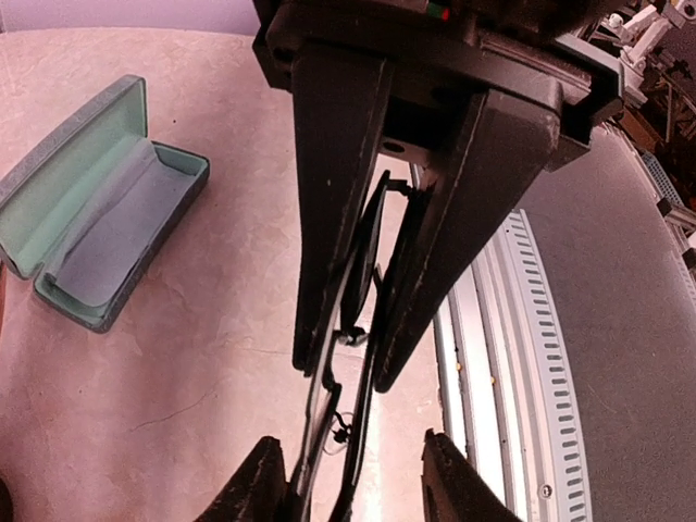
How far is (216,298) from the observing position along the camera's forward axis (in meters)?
0.25

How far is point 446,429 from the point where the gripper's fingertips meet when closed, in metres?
0.17

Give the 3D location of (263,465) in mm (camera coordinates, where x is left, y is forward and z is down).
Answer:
(19, 77, 46)

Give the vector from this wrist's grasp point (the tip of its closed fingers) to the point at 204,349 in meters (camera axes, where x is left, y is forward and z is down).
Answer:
(0.092, 0.133, 0.005)

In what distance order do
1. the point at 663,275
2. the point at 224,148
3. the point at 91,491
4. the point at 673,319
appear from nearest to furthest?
1. the point at 91,491
2. the point at 224,148
3. the point at 673,319
4. the point at 663,275

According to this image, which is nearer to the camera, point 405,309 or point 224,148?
point 405,309

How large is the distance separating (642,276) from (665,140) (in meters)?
2.99

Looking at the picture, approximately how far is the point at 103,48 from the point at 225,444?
0.49 m

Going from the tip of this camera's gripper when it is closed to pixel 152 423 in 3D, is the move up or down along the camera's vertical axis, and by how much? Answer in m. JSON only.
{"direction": "down", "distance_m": 0.044}

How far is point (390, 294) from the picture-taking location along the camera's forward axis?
0.10m

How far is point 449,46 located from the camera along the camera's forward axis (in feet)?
0.24

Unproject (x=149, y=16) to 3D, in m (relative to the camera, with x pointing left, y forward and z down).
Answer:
(0.321, 0.473, -0.394)

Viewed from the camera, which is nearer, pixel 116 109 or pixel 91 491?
pixel 91 491

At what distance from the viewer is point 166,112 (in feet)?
1.10

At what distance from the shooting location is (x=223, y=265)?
0.26m

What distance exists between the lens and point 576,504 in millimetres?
222

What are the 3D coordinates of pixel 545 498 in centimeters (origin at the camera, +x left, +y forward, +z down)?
(-14.5, 22.0, 17.4)

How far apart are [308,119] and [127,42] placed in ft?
1.62

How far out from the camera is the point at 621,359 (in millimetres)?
313

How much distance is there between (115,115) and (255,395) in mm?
218

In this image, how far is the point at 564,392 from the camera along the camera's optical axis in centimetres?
27.5

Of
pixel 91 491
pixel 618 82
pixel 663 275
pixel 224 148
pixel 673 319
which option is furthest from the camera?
pixel 663 275

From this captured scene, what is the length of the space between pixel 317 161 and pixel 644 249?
1.824ft

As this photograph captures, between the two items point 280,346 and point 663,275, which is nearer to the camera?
point 280,346

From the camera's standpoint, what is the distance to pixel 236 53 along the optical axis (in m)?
0.42

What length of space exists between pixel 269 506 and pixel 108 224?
0.25 m

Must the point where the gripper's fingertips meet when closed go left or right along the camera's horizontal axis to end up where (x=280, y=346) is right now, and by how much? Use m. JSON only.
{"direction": "left", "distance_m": 0.046}
